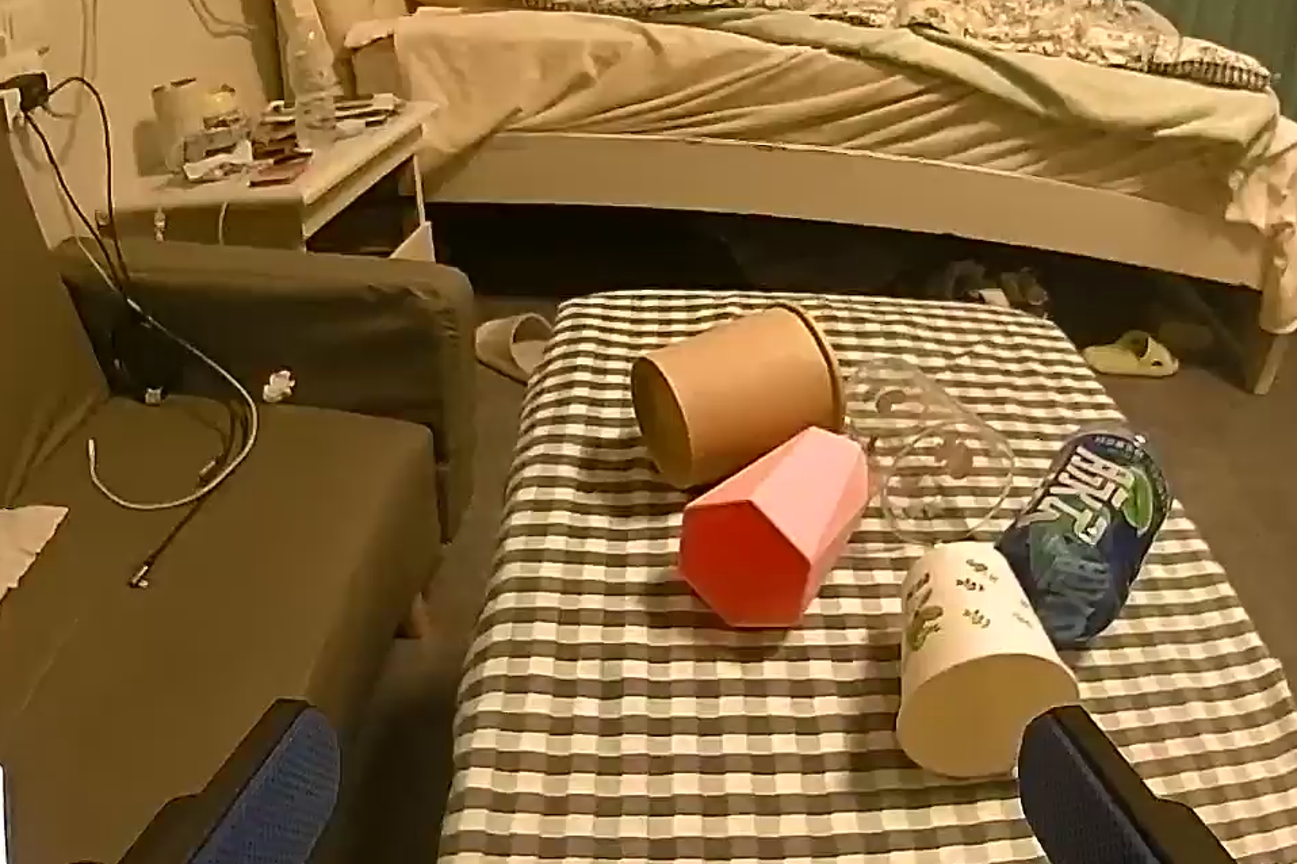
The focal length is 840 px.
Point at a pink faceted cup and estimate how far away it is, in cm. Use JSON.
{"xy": [775, 531], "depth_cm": 33.8}
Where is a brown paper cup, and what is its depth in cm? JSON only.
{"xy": [731, 394], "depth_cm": 41.0}
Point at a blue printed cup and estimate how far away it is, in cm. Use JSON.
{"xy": [1091, 531], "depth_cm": 33.1}
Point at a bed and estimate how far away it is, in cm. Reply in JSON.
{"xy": [842, 90], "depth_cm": 133.3}
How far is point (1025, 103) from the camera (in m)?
1.275
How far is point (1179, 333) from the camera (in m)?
1.636
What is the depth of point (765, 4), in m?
1.339
